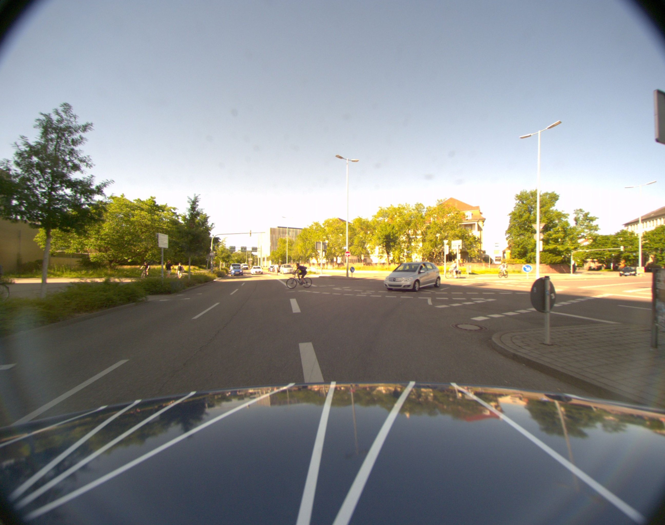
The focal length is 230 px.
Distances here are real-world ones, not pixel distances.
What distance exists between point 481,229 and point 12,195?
8091cm

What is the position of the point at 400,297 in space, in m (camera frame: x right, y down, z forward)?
(3.22, 1.55, 11.25)

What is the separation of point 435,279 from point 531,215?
70.5 metres

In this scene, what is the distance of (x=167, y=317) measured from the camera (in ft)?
25.4

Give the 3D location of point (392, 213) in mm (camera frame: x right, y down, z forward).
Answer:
(16023, -14169, 63667)

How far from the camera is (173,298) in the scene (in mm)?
12548

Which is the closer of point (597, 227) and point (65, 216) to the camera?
point (65, 216)

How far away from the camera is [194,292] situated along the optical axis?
48.6ft

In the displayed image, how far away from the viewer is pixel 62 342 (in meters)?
5.34

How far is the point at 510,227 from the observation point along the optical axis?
69.9 meters

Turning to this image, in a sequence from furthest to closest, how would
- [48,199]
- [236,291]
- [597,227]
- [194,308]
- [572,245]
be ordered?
1. [572,245]
2. [597,227]
3. [236,291]
4. [194,308]
5. [48,199]

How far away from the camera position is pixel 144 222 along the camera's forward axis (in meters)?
22.4

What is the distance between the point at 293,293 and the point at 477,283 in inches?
516

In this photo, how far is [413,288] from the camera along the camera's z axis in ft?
40.9

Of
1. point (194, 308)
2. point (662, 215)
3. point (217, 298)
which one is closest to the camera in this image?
point (194, 308)

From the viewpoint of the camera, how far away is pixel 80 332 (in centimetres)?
608

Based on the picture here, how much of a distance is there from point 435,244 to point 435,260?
450 centimetres

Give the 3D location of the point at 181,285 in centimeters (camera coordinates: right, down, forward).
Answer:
(-917, 124, 1402)

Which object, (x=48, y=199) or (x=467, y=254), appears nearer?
(x=48, y=199)

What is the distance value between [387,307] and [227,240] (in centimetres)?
3668

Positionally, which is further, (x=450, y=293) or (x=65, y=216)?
(x=450, y=293)

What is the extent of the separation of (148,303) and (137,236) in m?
16.3

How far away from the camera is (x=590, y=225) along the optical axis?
53.9m
